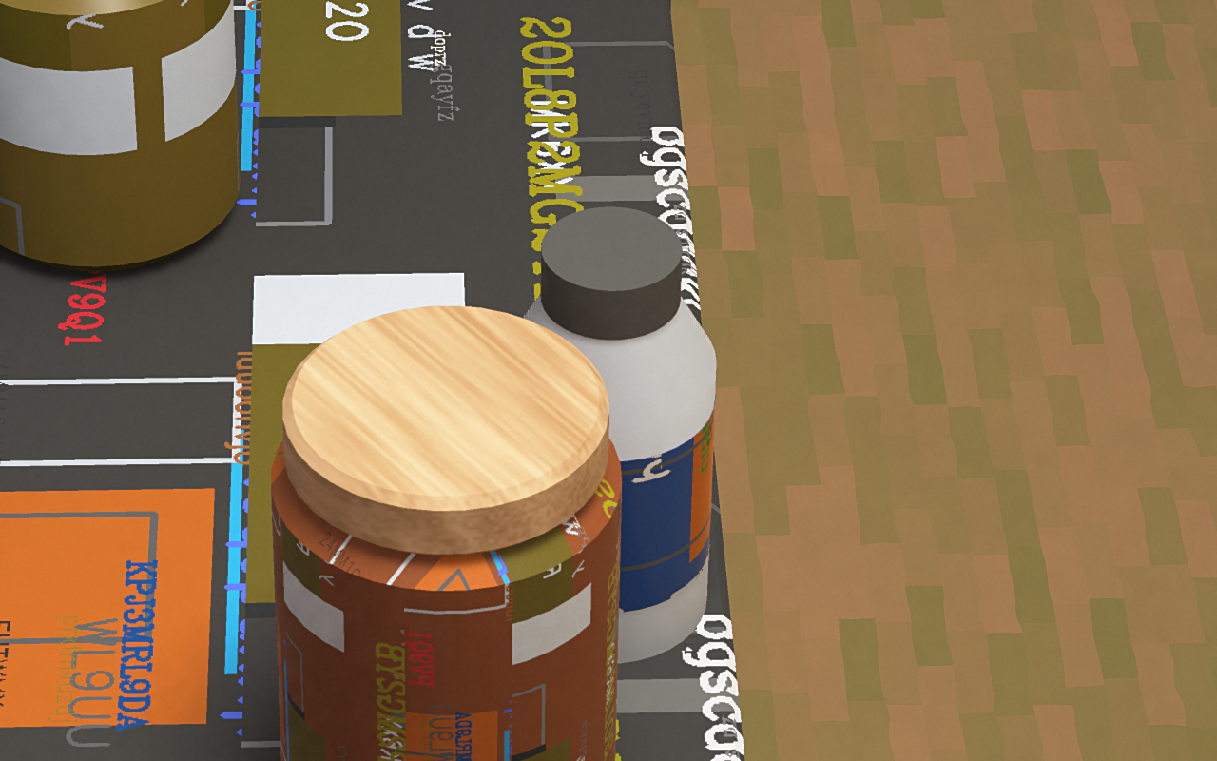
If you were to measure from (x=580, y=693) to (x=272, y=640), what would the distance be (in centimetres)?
11.1

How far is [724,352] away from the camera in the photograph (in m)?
2.356

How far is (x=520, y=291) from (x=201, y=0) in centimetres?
10.7

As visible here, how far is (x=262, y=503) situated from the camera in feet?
3.471

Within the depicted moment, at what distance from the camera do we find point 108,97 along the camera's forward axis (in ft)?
3.571

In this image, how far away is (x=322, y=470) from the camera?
89.9 cm

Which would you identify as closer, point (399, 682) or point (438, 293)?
point (399, 682)

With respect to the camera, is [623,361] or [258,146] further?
[258,146]

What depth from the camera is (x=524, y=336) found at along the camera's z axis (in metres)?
0.931

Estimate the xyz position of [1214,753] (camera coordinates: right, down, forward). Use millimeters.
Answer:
(280, 172, 2124)

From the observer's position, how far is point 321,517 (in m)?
0.905

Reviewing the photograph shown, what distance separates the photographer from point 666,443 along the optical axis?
0.983 metres

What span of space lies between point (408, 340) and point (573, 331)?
0.177 feet

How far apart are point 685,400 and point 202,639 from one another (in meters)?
0.126

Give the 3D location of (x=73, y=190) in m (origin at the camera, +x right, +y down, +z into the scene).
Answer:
(-0.129, -0.046, 1.105)

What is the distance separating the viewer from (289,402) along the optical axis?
914mm

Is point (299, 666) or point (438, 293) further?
point (438, 293)

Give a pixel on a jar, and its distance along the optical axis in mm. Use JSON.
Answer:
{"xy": [447, 545], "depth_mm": 896}
